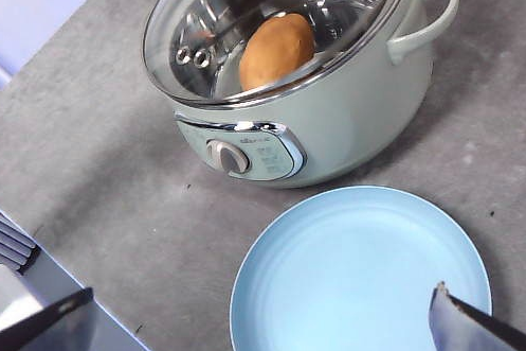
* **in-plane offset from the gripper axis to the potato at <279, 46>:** 0.014 m right, 0.053 m up.
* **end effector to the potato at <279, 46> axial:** 0.335 m.
